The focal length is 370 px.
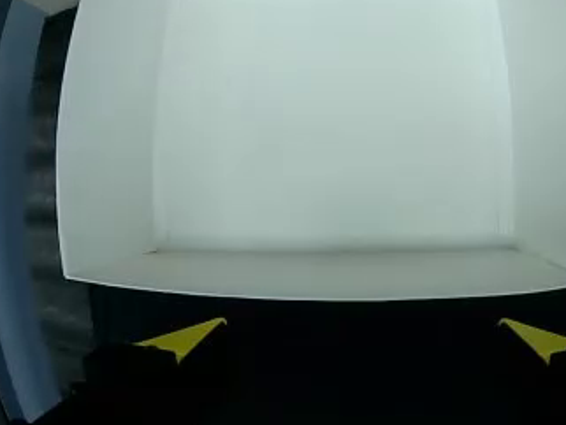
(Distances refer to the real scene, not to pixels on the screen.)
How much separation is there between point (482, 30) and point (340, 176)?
210 millimetres

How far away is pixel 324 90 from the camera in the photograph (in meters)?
0.339

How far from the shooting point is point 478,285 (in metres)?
0.205

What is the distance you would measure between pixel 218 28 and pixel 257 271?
254 mm

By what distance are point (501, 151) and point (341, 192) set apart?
161mm

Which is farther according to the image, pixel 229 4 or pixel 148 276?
pixel 229 4

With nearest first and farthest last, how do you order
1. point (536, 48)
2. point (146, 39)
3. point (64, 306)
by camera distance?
point (536, 48) < point (146, 39) < point (64, 306)

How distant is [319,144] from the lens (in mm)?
344

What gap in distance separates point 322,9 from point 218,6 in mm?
115

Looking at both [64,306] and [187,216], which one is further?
[64,306]

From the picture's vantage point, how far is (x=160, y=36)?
0.368 metres

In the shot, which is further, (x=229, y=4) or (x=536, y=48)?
(x=229, y=4)

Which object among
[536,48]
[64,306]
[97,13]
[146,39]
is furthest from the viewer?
[64,306]

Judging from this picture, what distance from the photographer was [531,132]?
0.265 metres

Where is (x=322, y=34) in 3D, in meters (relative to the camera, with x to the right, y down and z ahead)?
(0.033, -0.175, 0.336)

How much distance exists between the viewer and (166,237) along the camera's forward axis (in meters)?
0.383

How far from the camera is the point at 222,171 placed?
1.199 ft

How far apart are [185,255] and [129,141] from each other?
122 millimetres

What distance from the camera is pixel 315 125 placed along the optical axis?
344 mm

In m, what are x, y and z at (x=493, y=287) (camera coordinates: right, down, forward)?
(0.125, 0.048, 0.197)

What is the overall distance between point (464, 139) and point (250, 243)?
0.755 feet

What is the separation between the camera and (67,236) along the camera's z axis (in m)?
0.249

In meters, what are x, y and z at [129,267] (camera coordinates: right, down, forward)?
(-0.129, 0.046, 0.288)
